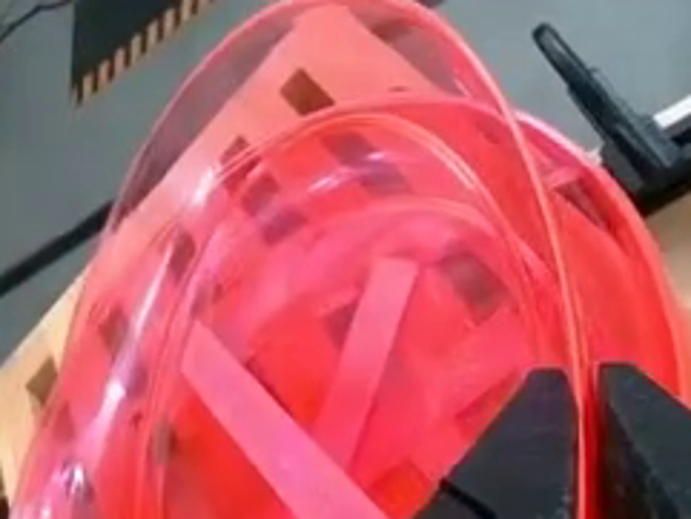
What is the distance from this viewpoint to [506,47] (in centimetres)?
172.9

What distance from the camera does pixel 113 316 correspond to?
217 mm

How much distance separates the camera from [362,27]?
0.244m

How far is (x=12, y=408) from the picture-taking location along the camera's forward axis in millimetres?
269

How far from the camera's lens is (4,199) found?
2896 mm

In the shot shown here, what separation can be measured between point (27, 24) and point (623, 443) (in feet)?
11.520

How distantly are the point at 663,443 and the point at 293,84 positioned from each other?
184 mm

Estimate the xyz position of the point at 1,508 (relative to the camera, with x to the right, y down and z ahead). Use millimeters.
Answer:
(-90, 66, 264)

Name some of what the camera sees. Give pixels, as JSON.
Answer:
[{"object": "top pink plate", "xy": [334, 331]}]

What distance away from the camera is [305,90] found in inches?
9.65

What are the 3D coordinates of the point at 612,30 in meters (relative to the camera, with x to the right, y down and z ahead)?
(0.467, -0.402, 1.570)

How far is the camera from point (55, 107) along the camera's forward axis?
292.6 cm

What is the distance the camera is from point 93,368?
216mm
